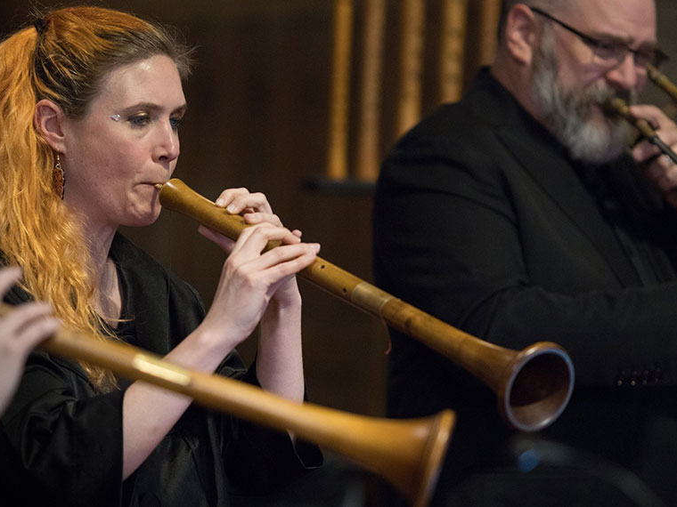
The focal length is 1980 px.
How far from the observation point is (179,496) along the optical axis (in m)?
3.75

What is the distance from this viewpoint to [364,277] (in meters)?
9.08

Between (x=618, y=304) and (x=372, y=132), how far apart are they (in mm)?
3141

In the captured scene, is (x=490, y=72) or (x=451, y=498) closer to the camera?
(x=451, y=498)

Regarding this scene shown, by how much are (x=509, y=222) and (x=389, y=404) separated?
632 millimetres

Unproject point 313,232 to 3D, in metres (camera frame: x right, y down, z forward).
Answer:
(-0.12, -0.10, 9.05)

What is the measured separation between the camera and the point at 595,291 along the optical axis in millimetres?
4770

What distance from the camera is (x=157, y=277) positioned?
426cm

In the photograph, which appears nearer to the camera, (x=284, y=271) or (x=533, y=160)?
(x=284, y=271)

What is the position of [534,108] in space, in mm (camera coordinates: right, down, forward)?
(539, -399, 5472)

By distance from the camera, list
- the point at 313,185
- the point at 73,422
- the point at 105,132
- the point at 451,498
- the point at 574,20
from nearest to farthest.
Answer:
the point at 73,422, the point at 105,132, the point at 451,498, the point at 574,20, the point at 313,185

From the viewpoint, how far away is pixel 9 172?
3863 millimetres

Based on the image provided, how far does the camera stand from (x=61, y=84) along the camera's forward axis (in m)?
3.86

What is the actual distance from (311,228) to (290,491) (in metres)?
4.14

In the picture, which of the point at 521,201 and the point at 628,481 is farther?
the point at 521,201

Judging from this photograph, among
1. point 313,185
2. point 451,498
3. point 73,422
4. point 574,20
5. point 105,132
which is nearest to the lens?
point 73,422

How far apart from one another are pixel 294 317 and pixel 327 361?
5.23 meters

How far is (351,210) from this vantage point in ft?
29.9

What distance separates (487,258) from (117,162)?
1.22m

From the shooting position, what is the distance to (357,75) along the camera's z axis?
28.1ft

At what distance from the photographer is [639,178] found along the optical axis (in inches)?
230

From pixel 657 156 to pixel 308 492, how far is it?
64.7 inches

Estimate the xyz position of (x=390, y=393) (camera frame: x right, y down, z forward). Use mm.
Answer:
(137, 368, 5204)
